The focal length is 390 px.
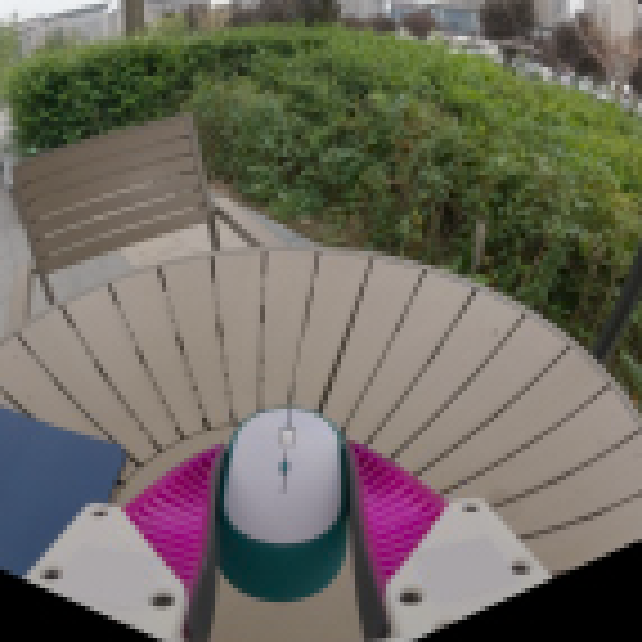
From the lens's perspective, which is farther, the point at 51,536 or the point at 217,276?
the point at 217,276

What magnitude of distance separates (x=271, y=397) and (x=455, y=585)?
0.918 ft

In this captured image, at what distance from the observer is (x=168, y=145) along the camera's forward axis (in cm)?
82.4

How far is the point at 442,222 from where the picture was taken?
1.630 metres

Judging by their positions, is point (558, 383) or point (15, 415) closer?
point (15, 415)

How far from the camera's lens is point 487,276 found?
59.22 inches

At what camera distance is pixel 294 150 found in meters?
2.083

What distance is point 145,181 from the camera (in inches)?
32.32

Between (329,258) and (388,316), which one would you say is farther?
(329,258)

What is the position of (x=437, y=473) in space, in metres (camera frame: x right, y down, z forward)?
(0.093, 0.120, 0.284)

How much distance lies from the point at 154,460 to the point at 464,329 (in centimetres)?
33.1

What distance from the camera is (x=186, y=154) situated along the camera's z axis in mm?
854

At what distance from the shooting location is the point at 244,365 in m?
0.363

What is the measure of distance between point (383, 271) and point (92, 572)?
18.01 inches

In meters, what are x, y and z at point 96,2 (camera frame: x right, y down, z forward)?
(-2.615, -3.828, 2.882)

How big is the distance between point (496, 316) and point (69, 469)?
0.459 meters

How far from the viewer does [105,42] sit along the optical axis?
215.0 centimetres

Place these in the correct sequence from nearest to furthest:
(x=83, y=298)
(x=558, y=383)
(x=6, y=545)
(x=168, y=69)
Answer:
(x=6, y=545) → (x=558, y=383) → (x=83, y=298) → (x=168, y=69)

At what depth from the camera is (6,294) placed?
1.538 m

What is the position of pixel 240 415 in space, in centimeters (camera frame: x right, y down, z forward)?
(-6.7, 8.0, 32.1)

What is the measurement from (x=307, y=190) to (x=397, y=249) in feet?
2.191

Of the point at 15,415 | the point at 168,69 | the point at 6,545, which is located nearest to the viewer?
the point at 6,545

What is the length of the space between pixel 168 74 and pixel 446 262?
270.3 cm
